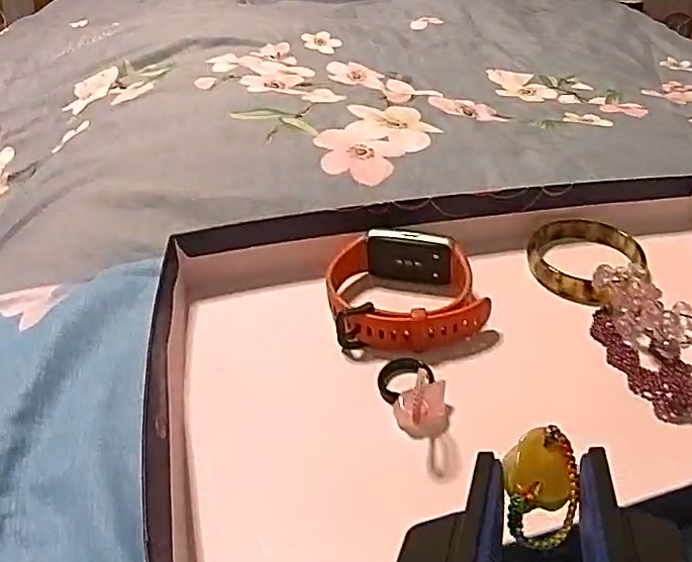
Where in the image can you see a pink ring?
(420, 403)

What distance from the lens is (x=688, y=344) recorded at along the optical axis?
9.49 inches

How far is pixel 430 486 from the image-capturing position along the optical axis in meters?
0.203

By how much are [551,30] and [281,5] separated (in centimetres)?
50.7

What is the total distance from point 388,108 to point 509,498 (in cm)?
54.5

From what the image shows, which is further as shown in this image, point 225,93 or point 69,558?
point 225,93

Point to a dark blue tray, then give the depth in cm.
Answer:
[163, 428], 20.5 cm

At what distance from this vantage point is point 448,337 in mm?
253

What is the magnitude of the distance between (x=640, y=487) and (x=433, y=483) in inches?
2.88

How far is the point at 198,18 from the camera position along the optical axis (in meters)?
0.939

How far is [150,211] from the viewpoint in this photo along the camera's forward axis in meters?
0.482

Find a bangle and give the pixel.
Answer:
(582, 258)

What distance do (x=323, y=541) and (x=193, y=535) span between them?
0.149 feet

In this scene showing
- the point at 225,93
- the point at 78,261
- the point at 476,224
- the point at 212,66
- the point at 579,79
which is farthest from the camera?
the point at 579,79

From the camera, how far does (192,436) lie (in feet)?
0.755

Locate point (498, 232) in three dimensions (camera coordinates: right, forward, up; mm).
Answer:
(77, 311, 25)

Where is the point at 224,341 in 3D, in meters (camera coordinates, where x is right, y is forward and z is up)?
(-0.054, 0.272, -0.026)

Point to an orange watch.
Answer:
(407, 299)

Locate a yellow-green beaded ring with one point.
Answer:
[538,483]

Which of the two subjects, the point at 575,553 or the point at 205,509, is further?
the point at 205,509

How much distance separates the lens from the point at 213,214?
0.480 meters

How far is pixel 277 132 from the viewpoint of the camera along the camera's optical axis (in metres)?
0.549
